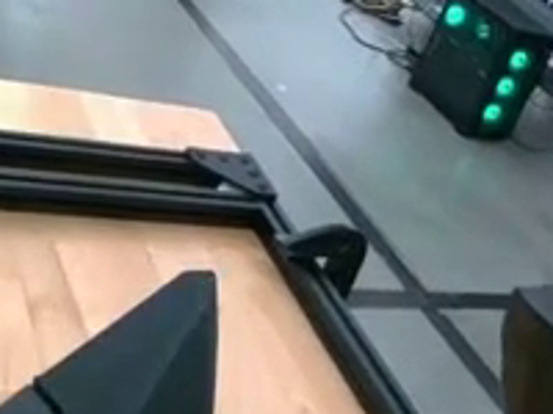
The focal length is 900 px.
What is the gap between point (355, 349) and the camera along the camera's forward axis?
586mm

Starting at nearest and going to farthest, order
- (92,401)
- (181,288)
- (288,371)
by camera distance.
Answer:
(92,401)
(181,288)
(288,371)

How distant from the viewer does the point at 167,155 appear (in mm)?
710

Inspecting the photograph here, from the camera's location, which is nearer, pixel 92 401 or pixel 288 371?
pixel 92 401

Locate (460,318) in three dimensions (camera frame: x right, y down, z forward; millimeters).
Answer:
(485, 292, 2382)

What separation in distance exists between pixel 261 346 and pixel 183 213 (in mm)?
134

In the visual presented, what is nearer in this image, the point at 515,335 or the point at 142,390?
the point at 142,390

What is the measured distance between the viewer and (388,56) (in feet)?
13.070

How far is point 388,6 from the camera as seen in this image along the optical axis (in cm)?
439.0

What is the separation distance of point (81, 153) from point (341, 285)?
21.7 cm

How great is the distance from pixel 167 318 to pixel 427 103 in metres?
3.636

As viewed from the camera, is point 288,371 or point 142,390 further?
point 288,371

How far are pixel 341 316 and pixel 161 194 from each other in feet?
0.533

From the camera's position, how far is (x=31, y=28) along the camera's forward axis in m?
2.897

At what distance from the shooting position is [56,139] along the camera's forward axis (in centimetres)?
66.9

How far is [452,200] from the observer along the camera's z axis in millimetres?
2968

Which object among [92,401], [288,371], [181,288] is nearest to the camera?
[92,401]

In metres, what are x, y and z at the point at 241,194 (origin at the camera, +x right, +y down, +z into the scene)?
(-0.027, -0.011, 0.702)

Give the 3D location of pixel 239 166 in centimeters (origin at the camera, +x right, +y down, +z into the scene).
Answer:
(-3.0, -3.3, 73.0)

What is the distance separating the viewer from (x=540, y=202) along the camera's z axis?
3218 millimetres

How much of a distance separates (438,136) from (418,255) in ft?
3.075

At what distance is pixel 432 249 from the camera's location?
262.7cm
